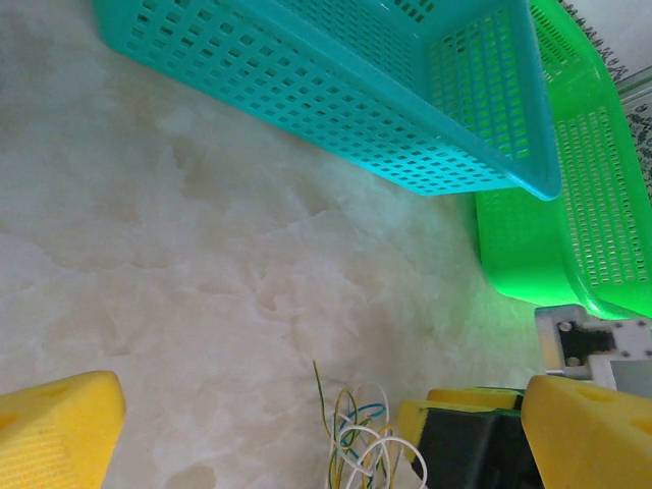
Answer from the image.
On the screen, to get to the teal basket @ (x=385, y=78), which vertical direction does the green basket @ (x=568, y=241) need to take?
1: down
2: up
2
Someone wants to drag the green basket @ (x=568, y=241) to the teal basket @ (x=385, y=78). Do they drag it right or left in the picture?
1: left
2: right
1
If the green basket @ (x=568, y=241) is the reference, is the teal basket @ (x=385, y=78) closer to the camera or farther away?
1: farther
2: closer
2
